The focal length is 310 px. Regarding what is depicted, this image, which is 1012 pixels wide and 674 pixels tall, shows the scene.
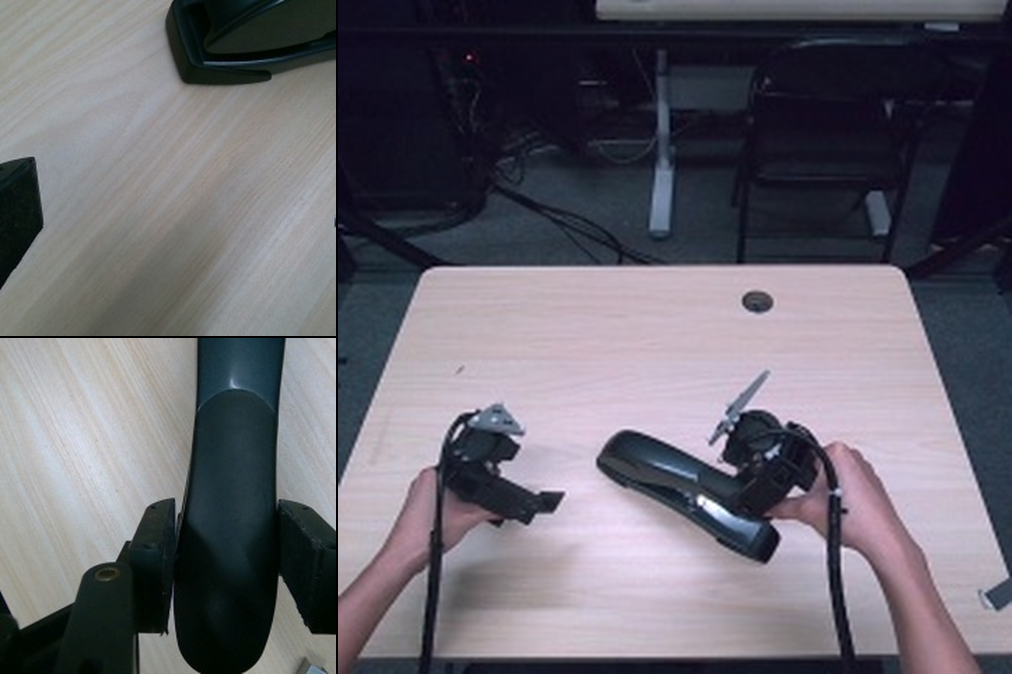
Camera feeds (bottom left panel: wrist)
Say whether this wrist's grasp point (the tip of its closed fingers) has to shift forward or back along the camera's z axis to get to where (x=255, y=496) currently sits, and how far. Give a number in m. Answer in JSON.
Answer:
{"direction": "back", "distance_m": 0.022}

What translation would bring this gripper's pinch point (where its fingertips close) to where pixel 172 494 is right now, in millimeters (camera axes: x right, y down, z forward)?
(-17, -14, 82)

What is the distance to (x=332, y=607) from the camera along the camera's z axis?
7.3cm

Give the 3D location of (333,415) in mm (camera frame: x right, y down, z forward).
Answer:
(104, -57, 180)

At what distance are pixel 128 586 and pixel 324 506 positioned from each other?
6.04 inches

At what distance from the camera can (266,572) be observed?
8.7 cm

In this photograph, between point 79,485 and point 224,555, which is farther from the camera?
point 79,485

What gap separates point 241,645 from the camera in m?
0.084

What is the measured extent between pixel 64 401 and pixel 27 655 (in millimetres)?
177

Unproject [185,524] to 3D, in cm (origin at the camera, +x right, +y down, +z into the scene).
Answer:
(0.6, 0.6, 9.4)

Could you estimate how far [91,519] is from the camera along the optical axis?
0.656 feet

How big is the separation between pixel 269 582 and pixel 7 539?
0.179 metres

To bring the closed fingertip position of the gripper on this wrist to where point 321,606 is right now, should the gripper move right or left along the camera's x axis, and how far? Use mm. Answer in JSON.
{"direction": "right", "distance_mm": 18}

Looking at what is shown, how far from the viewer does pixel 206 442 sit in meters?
0.094

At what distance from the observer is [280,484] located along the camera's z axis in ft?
0.600

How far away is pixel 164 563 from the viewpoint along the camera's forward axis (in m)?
0.079

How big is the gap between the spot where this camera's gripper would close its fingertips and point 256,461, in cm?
2.9

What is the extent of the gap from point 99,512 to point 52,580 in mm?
53

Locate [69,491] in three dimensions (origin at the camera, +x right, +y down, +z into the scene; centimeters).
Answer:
(-6.3, -0.9, 20.3)

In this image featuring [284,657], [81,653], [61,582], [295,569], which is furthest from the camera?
[61,582]

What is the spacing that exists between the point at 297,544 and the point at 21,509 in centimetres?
18.1

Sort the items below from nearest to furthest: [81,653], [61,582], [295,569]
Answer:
[81,653] < [295,569] < [61,582]

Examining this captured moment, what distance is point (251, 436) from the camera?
0.300ft

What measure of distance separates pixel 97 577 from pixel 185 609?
0.031m

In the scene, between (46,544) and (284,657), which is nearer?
(284,657)

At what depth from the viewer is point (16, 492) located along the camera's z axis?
208mm

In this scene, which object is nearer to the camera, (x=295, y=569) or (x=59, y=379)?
(x=295, y=569)
